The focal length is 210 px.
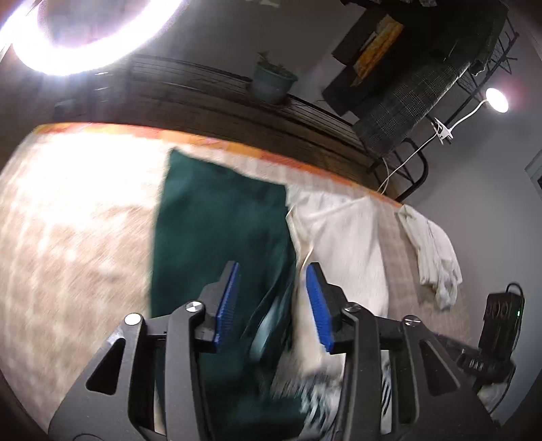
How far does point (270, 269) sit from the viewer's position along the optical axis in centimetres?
21.5

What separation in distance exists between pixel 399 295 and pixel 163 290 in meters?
0.339

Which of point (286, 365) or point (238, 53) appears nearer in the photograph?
point (286, 365)

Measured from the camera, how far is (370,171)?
1.214 m

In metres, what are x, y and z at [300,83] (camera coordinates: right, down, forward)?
(0.172, -0.785, 1.056)

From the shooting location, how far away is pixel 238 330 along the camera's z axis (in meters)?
0.168

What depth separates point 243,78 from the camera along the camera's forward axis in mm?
662

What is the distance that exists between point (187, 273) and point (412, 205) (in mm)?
1469

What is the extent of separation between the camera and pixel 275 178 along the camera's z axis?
303 millimetres

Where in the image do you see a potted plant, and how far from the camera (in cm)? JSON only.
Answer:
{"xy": [271, 81], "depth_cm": 56.0}

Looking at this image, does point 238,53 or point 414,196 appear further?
point 414,196

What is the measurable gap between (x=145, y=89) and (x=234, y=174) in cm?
63.7

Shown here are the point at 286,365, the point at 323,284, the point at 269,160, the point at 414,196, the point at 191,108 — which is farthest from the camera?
the point at 414,196

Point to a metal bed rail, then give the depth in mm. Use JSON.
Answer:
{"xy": [305, 112], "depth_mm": 728}

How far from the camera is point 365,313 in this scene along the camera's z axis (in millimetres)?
75

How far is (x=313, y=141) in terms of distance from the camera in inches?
42.57

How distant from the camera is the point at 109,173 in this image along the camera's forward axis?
0.632 ft

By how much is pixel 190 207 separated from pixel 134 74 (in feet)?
2.351

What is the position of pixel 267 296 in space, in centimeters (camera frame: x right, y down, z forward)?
(-0.4, 7.8, 18.9)
